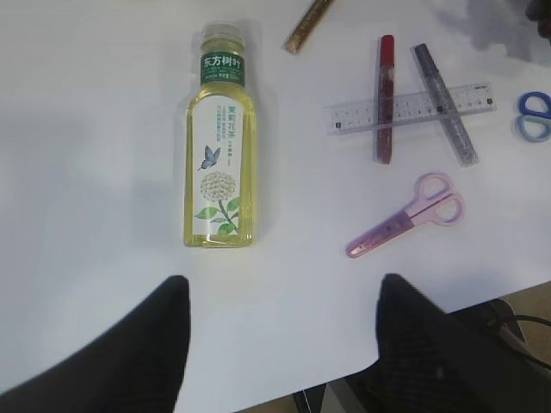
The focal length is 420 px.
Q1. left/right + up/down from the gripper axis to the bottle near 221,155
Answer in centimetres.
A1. 4.9 to the left and 2.5 down

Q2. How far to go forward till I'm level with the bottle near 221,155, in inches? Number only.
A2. 9.4

